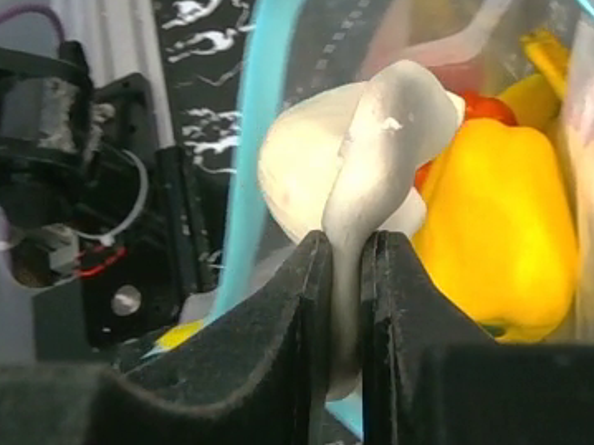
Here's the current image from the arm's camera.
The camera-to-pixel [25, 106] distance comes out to 40.6 cm.
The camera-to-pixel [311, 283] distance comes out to 11.3 cm.
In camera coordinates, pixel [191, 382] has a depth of 7.5 cm.
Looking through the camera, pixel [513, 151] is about 27.4 cm away.
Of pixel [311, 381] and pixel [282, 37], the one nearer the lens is pixel [311, 381].
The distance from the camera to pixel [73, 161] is 41.5 cm.
